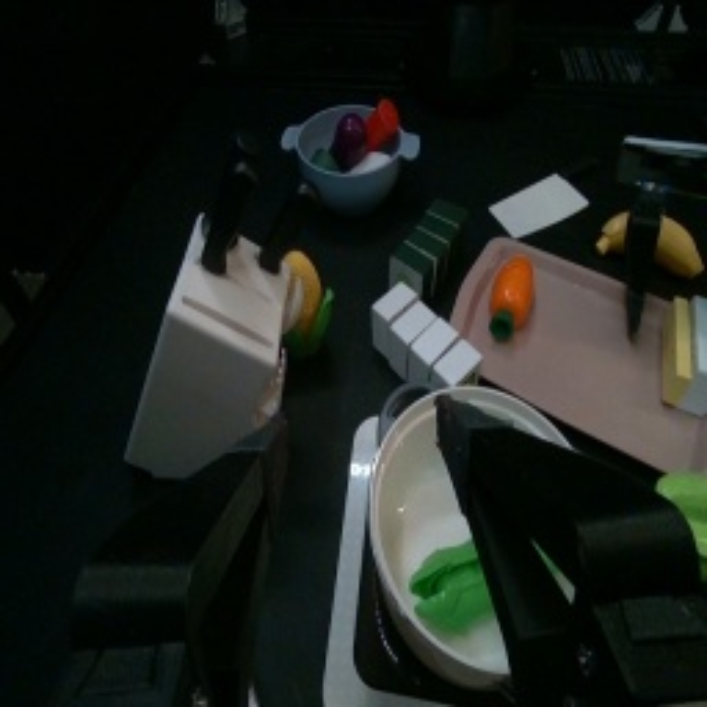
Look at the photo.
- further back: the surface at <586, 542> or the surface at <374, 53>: surface at <374, 53>
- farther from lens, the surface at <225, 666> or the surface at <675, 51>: surface at <675, 51>
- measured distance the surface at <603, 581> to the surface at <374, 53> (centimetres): 89.0
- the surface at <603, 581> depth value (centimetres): 7.1
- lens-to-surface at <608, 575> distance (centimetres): 7.1
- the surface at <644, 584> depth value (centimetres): 7.1
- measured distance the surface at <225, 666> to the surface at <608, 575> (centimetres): 8.0
